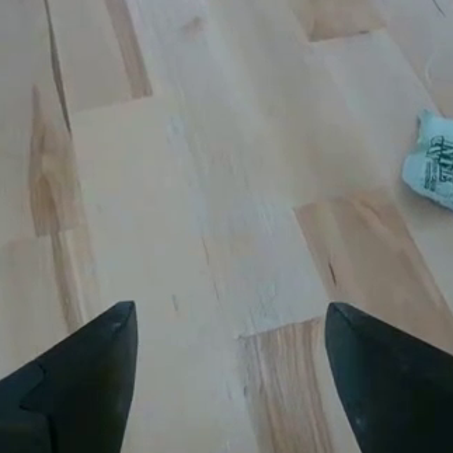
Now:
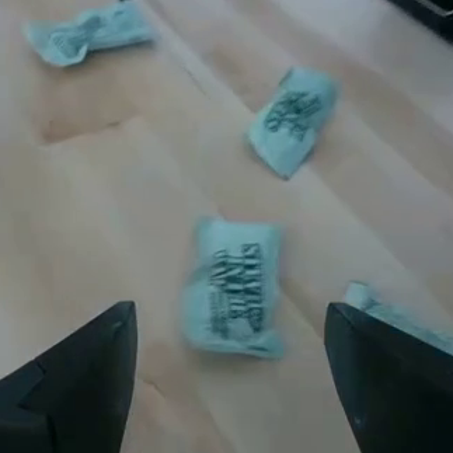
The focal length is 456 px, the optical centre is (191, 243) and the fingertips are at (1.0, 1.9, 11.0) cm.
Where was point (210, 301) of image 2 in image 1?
[426, 167]
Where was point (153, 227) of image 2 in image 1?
[387, 113]
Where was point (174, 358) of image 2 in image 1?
[391, 198]
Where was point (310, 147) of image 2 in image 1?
out of view
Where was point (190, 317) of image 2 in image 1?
[410, 174]
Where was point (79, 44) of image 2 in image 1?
out of view
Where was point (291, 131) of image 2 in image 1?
out of view
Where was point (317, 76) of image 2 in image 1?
out of view
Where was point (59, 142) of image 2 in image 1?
[320, 41]
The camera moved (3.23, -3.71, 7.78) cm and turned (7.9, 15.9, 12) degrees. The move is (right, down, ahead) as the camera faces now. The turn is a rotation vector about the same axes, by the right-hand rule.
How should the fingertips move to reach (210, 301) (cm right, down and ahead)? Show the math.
Match in image 1: (426, 167)
Lens distortion: small
Without the rotation = (426, 167) rotated by (-7.9, -15.9, -12) degrees = (269, 205)
Shift in y = 205 − 301 = -96 px
Pixels from centre = 205 − 243 = -38 px
Depth = (focal length × move down − pixels from centre × move ahead) / shift = (456 × (-3.71) − (-38) × 7.78) / (-96) = (-1691.76 − (-295.64)) / (-96) = -1396.12 / (-96) = 14.5 cm
Right of the camera = (x − centre x) × depth / focal length = (210 − 191) × 14.5 / 456 = 0.6 cm
Down from the camera = (y − centre y) × depth / focal length = (301 − 243) × 14.5 / 456 = 1.8 cm
Offset = (right, down, depth) − fingertips = (0.6, 1.8, 14.5) − (1.0, 1.9, 11.0) = (-0.4, -0.1, 3.5) cm
Would the fingertips close on that exact spot? no
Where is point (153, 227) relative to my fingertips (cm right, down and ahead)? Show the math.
Match in image 1: (387, 113)
Lens distortion: small
Without the rotation = (387, 113) rotated by (-7.9, -15.9, -12) degrees = (225, 164)
Shift in x = 225 − 153 = 72 px
Pixels from centre = 225 − 191 = 34 px
Depth = (focal length × move right − pixels from centre × move ahead) / shift = (456 × 3.23 − 34 × 7.78) / 72 = (1472.88 − 264.52) / 72 = 1208.36 / 72 = 16.8 cm
Right of the camera = (x − centre x) × depth / focal length = (153 − 191) × 16.8 / 456 = -1.4 cm
Down from the camera = (y − centre y) × depth / focal length = (227 − 243) × 16.8 / 456 = -0.6 cm
Offset = (right, down, depth) − fingertips = (-1.4, -0.6, 16.8) − (1.0, 1.9, 11.0) = (-2.4, -2.5, 5.8) cm
Would the fingertips close on that exact spot? no
